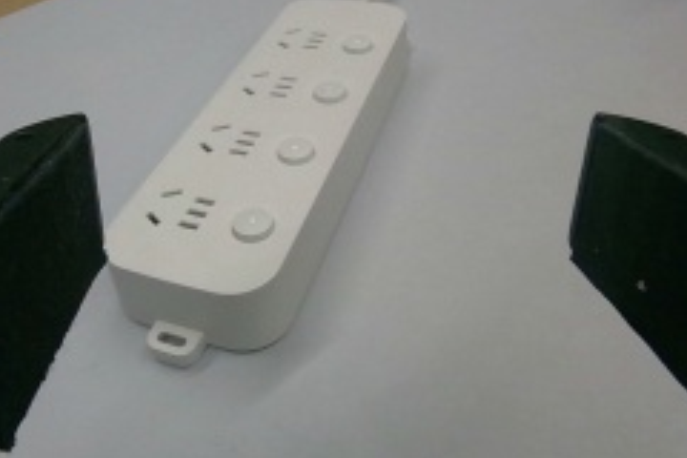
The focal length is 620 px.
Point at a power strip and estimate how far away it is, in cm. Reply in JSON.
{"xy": [221, 230], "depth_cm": 22.0}
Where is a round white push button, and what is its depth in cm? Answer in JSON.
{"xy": [296, 150], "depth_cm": 24.8}
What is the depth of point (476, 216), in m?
0.253
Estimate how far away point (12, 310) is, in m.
0.078
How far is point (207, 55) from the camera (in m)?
0.377
